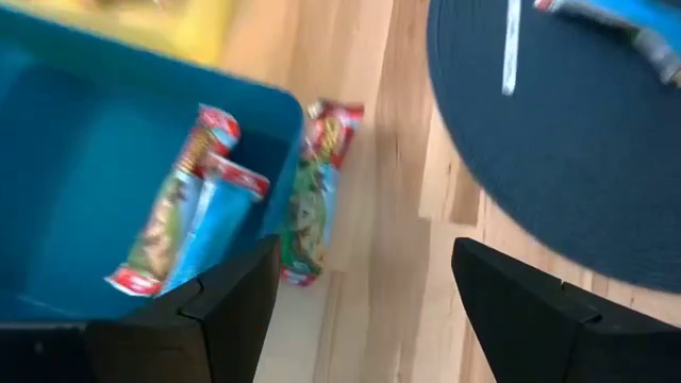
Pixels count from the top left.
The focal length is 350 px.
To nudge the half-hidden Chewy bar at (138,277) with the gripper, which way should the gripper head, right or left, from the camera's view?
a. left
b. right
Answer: a
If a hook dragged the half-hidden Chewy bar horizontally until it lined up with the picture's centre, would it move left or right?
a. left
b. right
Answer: b
